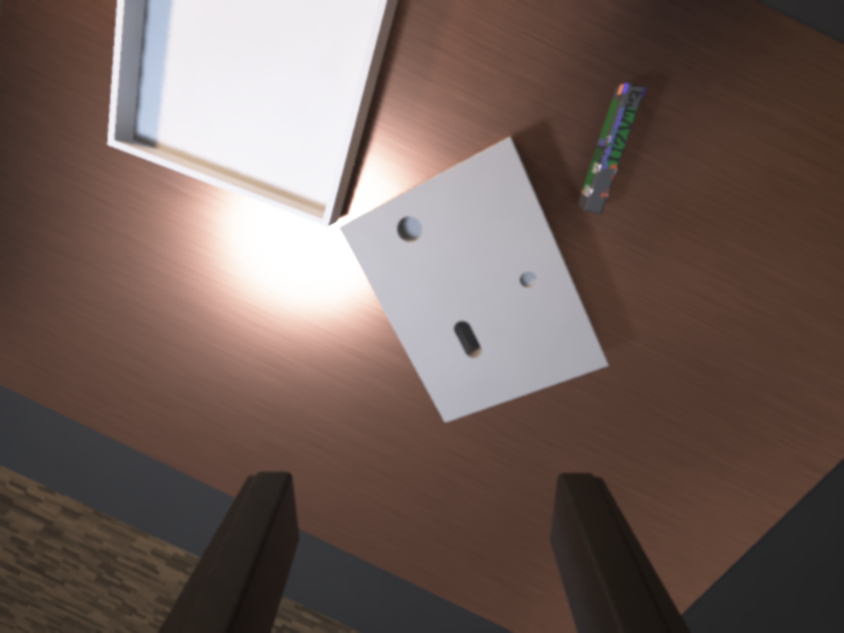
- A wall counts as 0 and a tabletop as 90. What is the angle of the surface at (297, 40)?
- About 90°
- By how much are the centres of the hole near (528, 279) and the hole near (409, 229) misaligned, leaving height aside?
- About 3 in
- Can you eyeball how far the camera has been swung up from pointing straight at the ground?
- About 23°
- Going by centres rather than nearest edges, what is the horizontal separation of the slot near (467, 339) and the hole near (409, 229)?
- About 3 in
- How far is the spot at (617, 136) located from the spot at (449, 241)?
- About 4 in
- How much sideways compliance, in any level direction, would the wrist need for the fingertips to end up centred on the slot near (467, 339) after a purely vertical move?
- About 1 in
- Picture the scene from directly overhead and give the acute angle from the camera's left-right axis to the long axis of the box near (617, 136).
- About 78°
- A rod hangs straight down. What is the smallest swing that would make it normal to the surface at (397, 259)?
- About 0°
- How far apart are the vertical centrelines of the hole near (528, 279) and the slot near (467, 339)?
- About 2 in
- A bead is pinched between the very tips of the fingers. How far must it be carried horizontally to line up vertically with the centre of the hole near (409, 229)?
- About 2 in
